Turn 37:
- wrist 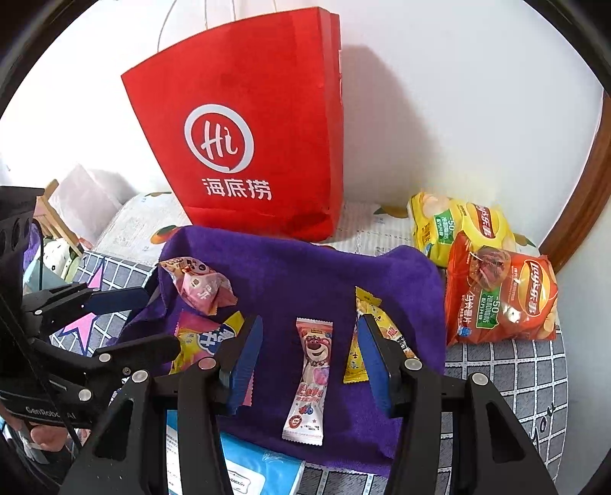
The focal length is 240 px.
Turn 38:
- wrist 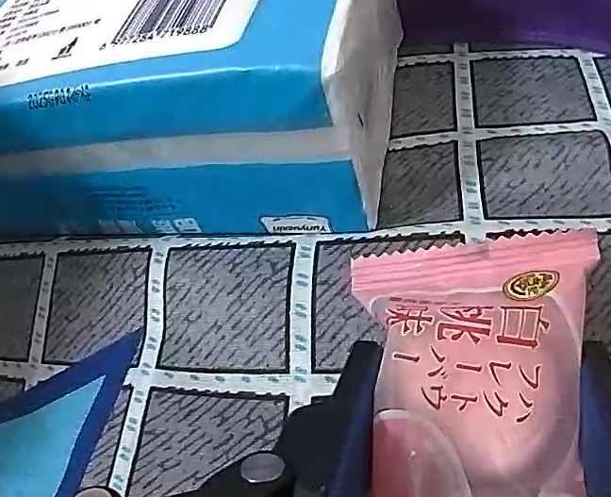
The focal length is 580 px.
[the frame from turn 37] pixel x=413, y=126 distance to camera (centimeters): 25.7
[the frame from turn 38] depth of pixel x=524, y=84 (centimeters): 16.9
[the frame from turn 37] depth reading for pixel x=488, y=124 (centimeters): 21.3
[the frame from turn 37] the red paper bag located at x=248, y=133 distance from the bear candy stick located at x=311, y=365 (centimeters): 22.0
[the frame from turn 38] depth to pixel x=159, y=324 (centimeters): 15.1
